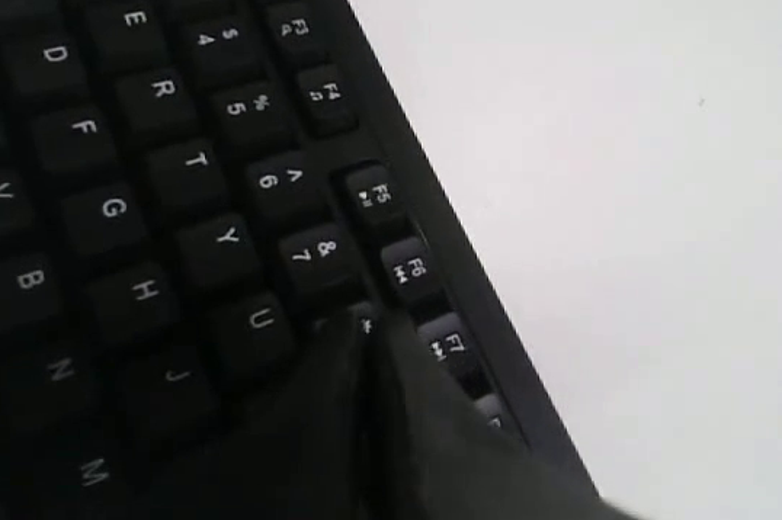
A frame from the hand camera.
The gap from the gripper tips to the keyboard @ column 160, row 156 is around 7cm.
